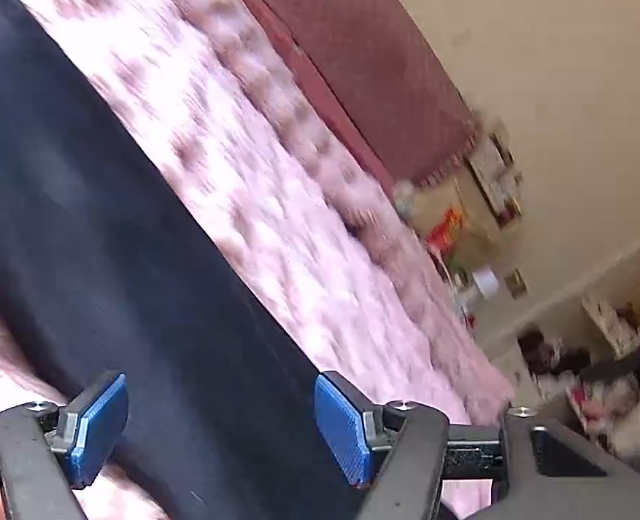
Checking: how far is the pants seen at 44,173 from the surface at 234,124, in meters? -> The pants seen at 44,173 and the surface at 234,124 are 0.384 meters apart.
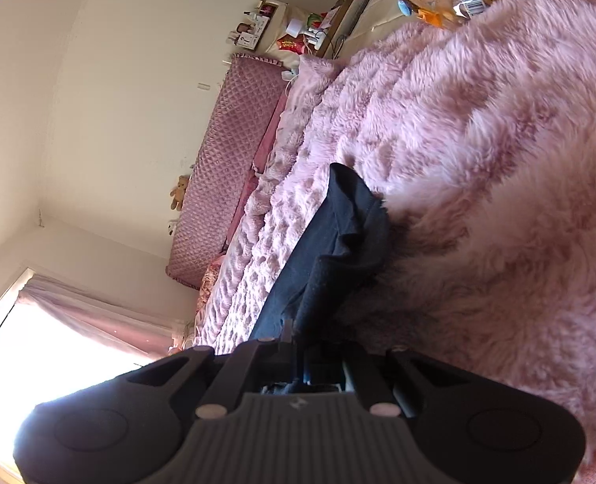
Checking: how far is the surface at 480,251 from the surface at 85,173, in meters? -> The surface at 480,251 and the surface at 85,173 are 3.043 meters apart.
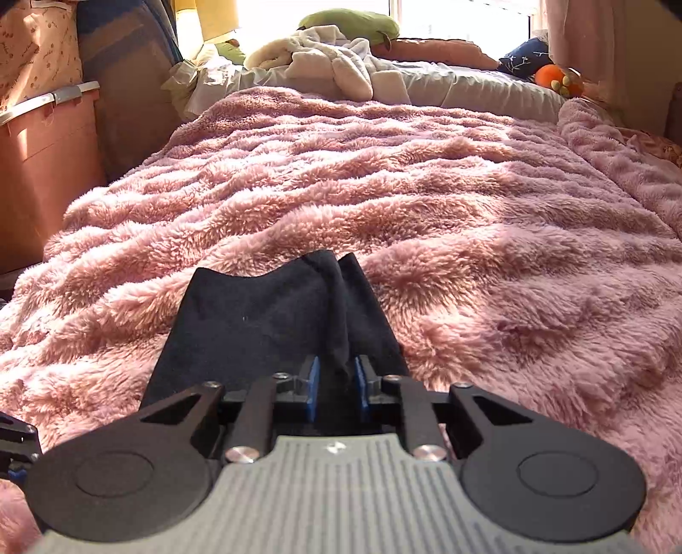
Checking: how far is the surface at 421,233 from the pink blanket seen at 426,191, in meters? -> The surface at 421,233 and the pink blanket seen at 426,191 are 0.073 meters apart.
